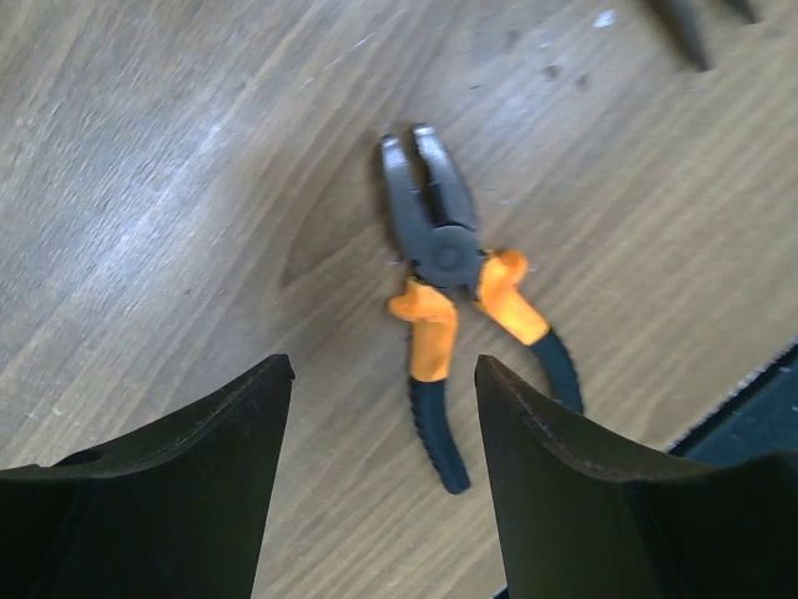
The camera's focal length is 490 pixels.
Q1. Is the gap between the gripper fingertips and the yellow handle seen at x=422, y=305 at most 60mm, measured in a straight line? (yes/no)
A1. yes

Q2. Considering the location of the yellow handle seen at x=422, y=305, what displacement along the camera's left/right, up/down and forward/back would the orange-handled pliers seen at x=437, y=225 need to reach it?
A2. 4mm to the left, 25mm down and 7mm forward

